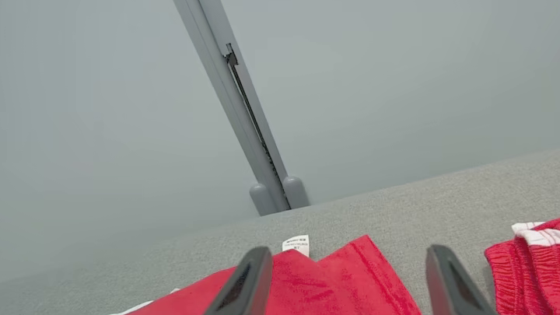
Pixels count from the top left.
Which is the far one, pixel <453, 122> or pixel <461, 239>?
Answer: pixel <453, 122>
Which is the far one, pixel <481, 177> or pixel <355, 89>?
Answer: pixel <355, 89>
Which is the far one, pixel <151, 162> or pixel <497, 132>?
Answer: pixel <151, 162>
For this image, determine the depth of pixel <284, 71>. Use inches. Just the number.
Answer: 27.2
